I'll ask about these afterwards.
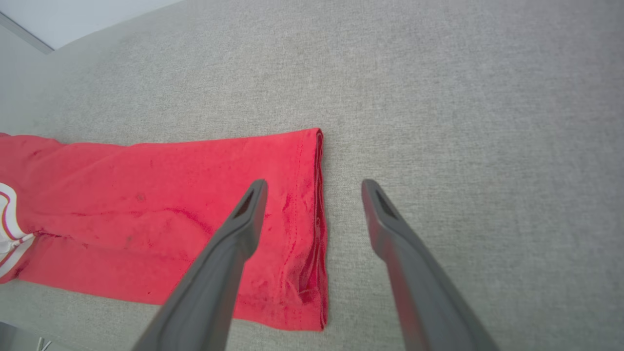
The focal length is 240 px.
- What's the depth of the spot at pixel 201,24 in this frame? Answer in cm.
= 31.8
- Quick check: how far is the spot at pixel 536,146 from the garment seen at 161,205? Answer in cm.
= 29.2
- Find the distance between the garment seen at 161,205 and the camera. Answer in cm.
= 20.9
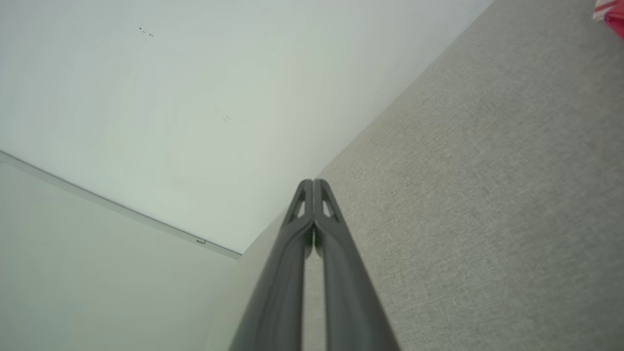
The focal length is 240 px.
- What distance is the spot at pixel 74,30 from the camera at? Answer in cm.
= 58.3
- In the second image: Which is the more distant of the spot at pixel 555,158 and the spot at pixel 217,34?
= spot at pixel 217,34
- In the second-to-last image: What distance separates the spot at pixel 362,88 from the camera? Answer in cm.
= 20.0
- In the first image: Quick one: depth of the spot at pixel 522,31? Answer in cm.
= 18.7
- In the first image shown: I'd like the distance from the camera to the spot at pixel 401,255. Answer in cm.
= 7.1
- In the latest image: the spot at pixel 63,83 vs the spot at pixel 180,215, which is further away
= spot at pixel 180,215
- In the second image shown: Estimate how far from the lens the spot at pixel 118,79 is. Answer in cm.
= 65.3
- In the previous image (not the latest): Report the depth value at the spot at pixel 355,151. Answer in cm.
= 18.1
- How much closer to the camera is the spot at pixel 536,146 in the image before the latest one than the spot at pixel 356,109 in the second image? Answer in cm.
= 48.4
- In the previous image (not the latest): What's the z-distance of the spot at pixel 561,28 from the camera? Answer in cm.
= 18.0
